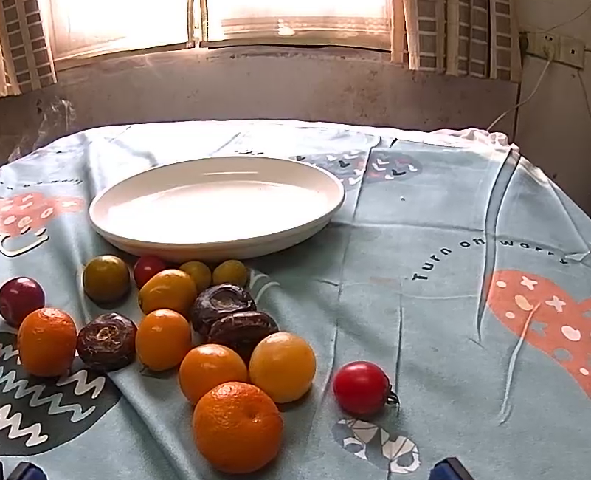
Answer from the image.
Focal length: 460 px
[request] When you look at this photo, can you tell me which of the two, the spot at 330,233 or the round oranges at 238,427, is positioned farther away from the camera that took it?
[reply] The spot at 330,233 is deeper.
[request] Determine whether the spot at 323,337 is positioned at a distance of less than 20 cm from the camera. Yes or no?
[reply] No.
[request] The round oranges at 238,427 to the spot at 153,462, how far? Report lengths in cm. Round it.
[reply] They're about 5 cm apart.
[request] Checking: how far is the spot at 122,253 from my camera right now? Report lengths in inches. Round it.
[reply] The spot at 122,253 sits about 16 in away.
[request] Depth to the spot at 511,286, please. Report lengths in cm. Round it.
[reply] It's 34 cm away.
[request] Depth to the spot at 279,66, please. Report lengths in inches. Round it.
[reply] 49 in.
